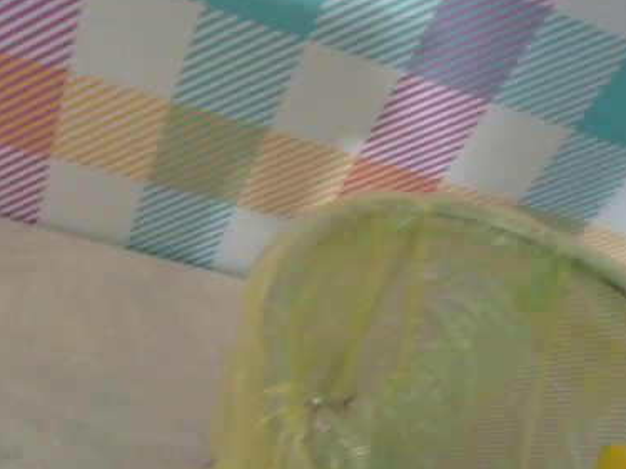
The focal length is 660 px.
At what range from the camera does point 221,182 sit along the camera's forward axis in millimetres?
604

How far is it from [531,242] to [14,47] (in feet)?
1.337

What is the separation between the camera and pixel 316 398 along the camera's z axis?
406 millimetres

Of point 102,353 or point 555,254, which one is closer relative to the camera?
point 555,254

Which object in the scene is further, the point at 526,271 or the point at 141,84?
the point at 141,84

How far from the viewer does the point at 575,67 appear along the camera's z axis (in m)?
0.575

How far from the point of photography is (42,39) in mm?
497

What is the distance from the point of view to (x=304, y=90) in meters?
0.556

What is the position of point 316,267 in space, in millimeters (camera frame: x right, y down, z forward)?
(1, 15, 287)

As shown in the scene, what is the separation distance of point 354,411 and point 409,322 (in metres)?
0.081

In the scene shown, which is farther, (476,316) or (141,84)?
(141,84)

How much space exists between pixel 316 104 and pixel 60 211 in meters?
0.259

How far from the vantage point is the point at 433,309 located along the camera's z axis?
38.3 centimetres

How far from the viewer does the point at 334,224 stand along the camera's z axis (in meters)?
0.286

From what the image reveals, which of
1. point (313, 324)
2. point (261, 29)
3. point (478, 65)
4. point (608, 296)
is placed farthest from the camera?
point (478, 65)

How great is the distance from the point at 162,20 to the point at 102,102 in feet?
0.293

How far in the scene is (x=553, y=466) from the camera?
39.7 cm

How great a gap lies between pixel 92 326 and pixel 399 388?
0.271 m

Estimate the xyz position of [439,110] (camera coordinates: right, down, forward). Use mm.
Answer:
(110, -108, 586)

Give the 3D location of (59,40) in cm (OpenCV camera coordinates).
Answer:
(-20.0, -15.3, 50.0)

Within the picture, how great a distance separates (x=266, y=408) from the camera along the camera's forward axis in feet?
0.641

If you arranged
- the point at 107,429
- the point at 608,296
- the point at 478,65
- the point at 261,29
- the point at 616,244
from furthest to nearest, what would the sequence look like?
1. the point at 616,244
2. the point at 478,65
3. the point at 261,29
4. the point at 107,429
5. the point at 608,296

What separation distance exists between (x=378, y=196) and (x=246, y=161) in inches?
11.48
